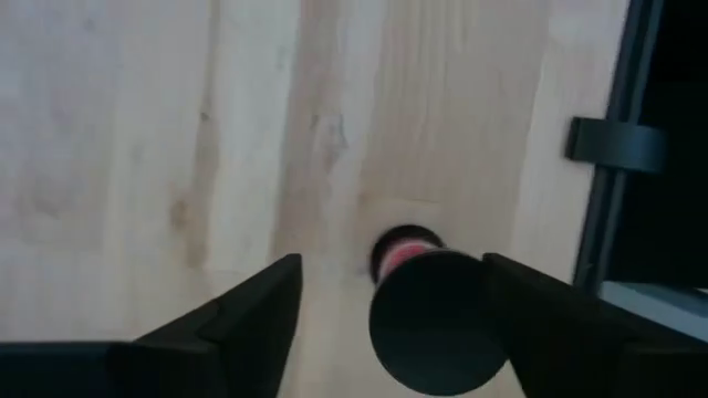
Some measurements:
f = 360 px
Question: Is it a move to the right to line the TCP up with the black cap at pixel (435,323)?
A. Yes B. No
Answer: A

